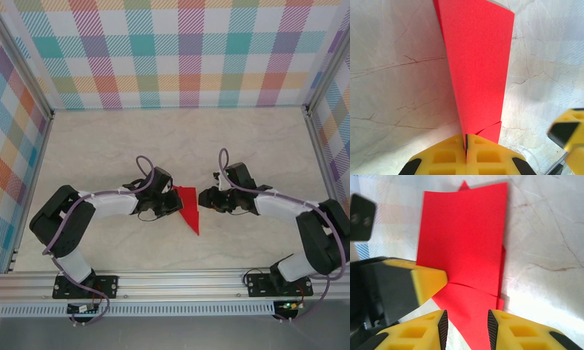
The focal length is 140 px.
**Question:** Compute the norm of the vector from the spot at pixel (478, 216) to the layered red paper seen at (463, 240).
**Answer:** 28 mm

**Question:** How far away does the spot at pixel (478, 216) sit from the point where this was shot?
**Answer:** 137 mm

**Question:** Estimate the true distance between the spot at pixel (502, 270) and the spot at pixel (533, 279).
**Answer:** 28 mm

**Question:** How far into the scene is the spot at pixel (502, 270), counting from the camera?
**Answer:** 133 mm

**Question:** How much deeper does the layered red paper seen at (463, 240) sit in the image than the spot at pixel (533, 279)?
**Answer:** 34 mm

